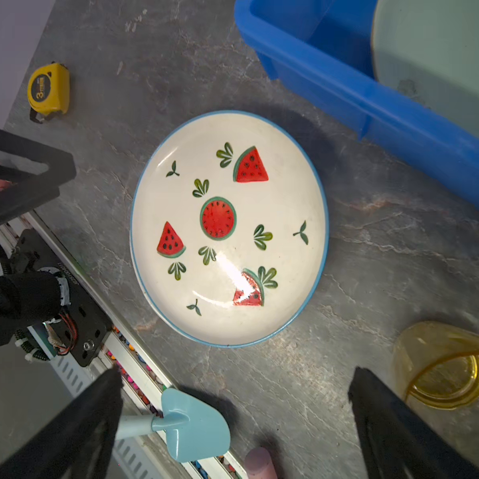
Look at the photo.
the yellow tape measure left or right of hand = left
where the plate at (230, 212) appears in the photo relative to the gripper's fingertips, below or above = above
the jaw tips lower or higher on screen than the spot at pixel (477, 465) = higher
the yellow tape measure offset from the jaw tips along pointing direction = 13.4 inches
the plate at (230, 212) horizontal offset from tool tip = left 0.1 inches
